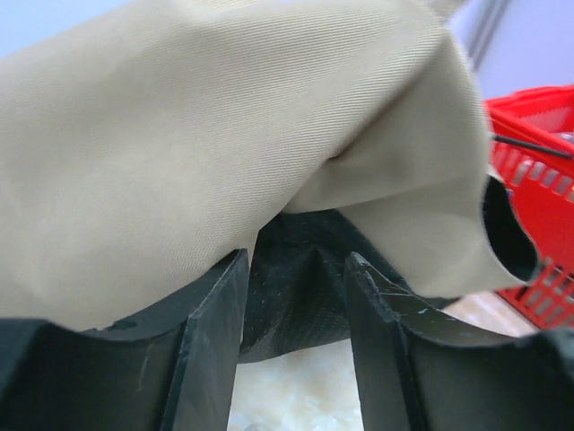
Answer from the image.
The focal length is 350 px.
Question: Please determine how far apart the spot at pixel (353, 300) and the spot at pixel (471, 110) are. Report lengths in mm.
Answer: 80 mm.

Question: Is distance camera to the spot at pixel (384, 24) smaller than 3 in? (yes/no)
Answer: No.

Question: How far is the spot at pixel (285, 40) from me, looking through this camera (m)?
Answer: 0.116 m.

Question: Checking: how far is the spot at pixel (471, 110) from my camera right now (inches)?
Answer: 4.9 in.

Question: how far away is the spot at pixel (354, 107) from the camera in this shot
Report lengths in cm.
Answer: 11.9 cm.

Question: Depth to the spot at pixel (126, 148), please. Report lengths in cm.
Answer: 13.4 cm.

